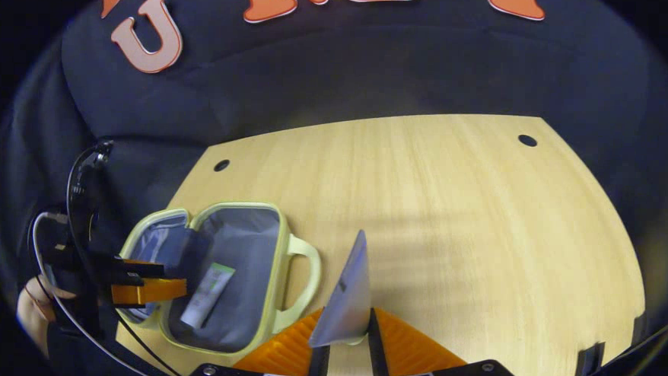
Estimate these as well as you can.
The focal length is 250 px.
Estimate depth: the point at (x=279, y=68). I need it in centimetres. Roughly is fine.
53

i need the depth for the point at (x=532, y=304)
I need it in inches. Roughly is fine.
9

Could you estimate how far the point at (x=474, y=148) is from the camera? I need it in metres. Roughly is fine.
0.51

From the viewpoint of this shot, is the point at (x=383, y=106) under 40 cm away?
No.

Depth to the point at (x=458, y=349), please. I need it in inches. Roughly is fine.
9

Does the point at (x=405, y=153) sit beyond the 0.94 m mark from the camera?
No.

